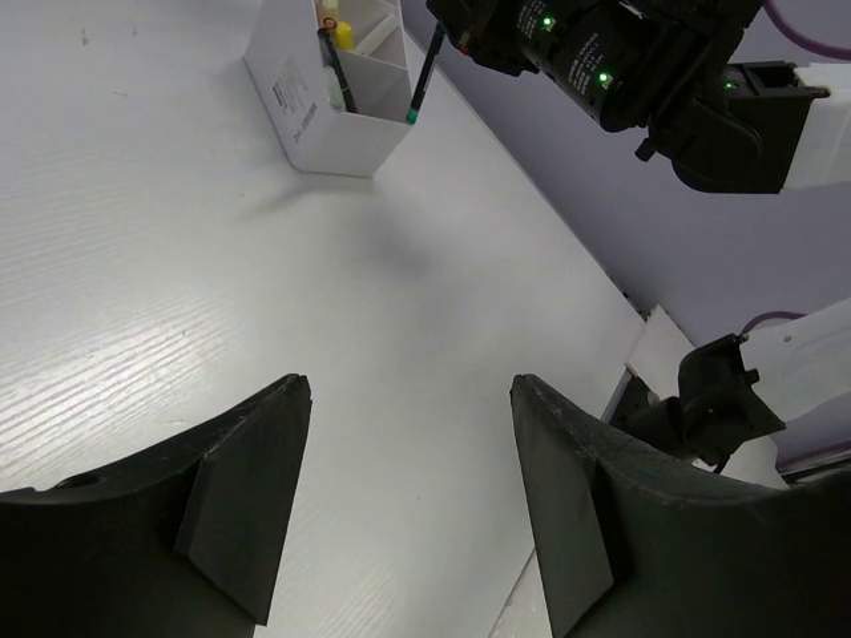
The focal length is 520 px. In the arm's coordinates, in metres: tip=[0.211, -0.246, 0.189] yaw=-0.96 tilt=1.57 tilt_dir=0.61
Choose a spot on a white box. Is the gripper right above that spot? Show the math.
White box: at (326, 140)
Spot straight below the gripper: (219, 542)
Error right in the image ≈ -0.005 m (measured parallel to the ground, though from here the point appears right of the landing spot)
Error up in the image ≈ 0.299 m
Image right, in the arm's axes = (cos(yaw), sin(yaw)) = (cos(-0.96), sin(-0.96)) = (0.574, -0.819)
Image up, in the arm's axes = (-sin(yaw), cos(yaw)) = (0.819, 0.574)
Move = error right * image right + error up * image up = -0.005 * (0.574, -0.819) + 0.299 * (0.819, 0.574) = (0.242, 0.176) m
New position = tip + move = (0.211, -0.246) + (0.242, 0.176) = (0.453, -0.070) m
Length of the move = sqrt(0.242^2 + 0.176^2) = 0.299 m
Lined up (within 0.02 m)? 0.299 >= 0.02, so no
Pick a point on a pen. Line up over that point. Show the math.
Pen: at (439, 36)
Spot straight below the gripper: (219, 542)
Error right in the image ≈ 0.034 m
Error up in the image ≈ 0.336 m
Image right, in the arm's axes = (cos(yaw), sin(yaw)) = (cos(-0.96), sin(-0.96)) = (0.574, -0.819)
Image up, in the arm's axes = (-sin(yaw), cos(yaw)) = (0.819, 0.574)
Move = error right * image right + error up * image up = 0.034 * (0.574, -0.819) + 0.336 * (0.819, 0.574) = (0.295, 0.165) m
New position = tip + move = (0.211, -0.246) + (0.295, 0.165) = (0.506, -0.081) m
Length of the move = sqrt(0.295^2 + 0.165^2) = 0.338 m
Lined up to begin with (within 0.02 m)? 0.338 >= 0.02, so no
